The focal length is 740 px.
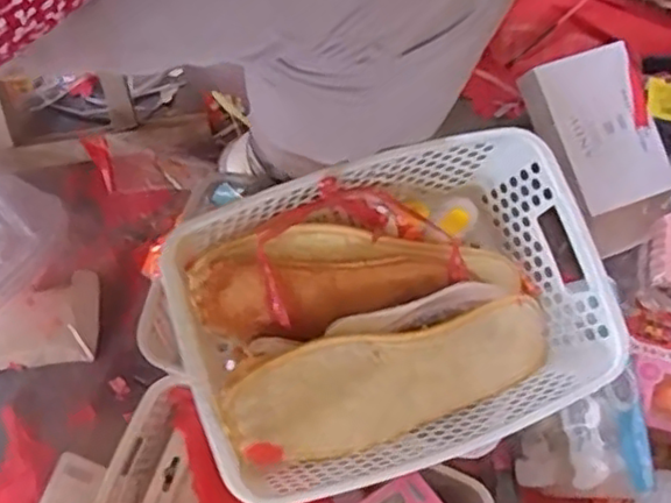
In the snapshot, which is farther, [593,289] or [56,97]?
[56,97]

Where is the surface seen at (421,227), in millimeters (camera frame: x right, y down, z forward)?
(64, -18, 570)

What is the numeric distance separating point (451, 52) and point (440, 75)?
0.066 ft

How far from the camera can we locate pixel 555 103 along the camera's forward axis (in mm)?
711

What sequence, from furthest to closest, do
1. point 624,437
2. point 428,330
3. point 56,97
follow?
point 56,97 → point 624,437 → point 428,330

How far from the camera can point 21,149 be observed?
0.708 meters

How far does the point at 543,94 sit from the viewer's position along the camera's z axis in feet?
2.341

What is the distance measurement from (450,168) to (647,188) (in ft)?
0.798

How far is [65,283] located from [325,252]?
0.991 feet

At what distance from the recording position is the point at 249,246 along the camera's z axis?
51.7 cm

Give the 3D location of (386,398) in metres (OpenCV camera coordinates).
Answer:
(0.035, 0.104, 0.526)

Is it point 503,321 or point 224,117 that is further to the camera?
point 224,117

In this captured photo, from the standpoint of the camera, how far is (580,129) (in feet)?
2.351

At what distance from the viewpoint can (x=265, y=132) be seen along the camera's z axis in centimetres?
52.9

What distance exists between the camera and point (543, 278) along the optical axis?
585mm

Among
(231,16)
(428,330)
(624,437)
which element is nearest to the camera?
(231,16)

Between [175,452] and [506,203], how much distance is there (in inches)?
13.22

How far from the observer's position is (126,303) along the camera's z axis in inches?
27.57

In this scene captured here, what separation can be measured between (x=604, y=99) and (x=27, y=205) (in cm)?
55.9

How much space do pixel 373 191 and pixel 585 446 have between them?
0.273 meters

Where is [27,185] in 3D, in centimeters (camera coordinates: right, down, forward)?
(-30.5, -6.5, 70.7)

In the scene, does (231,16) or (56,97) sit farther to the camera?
(56,97)

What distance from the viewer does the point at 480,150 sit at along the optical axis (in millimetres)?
560
